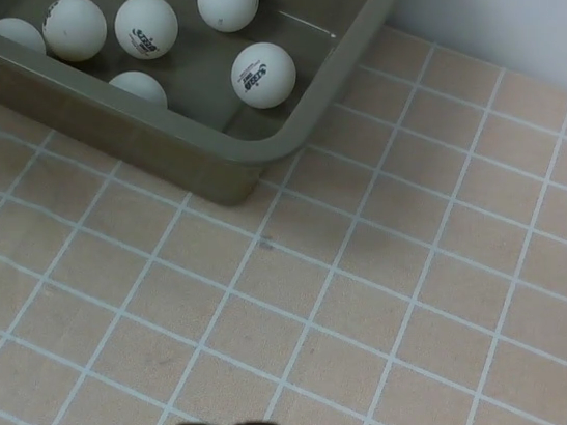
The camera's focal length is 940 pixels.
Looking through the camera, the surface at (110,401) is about 47.4 cm away.
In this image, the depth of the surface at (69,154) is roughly 56.0 cm.
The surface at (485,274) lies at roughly 55.0 cm from the camera.
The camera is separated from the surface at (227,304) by 51.6 cm.
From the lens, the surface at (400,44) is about 64.9 cm away.
